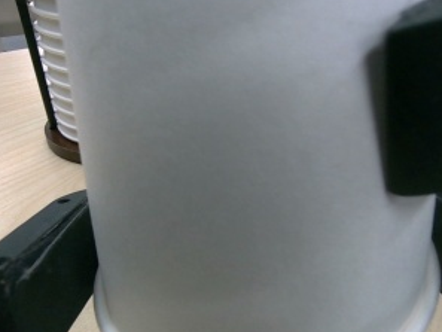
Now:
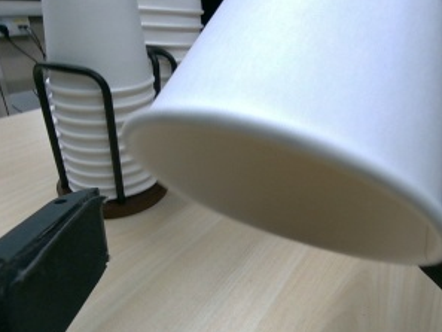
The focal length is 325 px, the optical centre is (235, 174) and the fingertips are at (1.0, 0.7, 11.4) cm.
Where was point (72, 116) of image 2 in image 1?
[59, 47]
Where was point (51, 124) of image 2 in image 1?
[37, 57]
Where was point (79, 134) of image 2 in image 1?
[66, 68]
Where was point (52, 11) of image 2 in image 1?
out of view
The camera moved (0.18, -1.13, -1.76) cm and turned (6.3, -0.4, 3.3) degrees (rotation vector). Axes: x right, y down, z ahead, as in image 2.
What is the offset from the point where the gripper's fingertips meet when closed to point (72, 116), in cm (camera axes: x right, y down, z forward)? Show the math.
Match in image 1: (59, 47)
Lens distortion: small, but the shift is too small to rely on once the turn is undone
Estimated depth ≈ 25.2 cm
Right of the camera ≈ -12.8 cm
Down from the camera ≈ -4.5 cm
From the fingertips = (right, down, depth) − fingertips = (-12.8, -4.5, 25.2) − (1.0, 0.7, 11.4) = (-13.8, -5.2, 13.8) cm
Between the fingers? no
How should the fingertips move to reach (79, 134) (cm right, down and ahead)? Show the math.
Match in image 1: (66, 68)
Lens distortion: small
With the camera's turn undone = (66, 68) rotated by (-6.3, 0.4, -3.3) degrees = (69, 116)
Disparity in y = 116 − 134 = -18 px
Pixels from centre = 116 − 174 = -58 px
Depth = (focal length × move down − pixels from centre × move ahead) / disparity = (325 × (-1.13) − (-58) × (-1.76)) / (-18) = (-367.25 − 102.08) / (-18) = -469.33 / (-18) = 26.1 cm
Right of the camera = (x − centre x) × depth / focal length = (79 − 235) × 26.1 / 325 = -12.5 cm
Down from the camera = (y − centre y) × depth / focal length = (134 − 174) × 26.1 / 325 = -3.2 cm
From the fingertips = (right, down, depth) − fingertips = (-12.5, -3.2, 26.1) − (1.0, 0.7, 11.4) = (-13.5, -3.9, 14.7) cm
Between the fingers? no
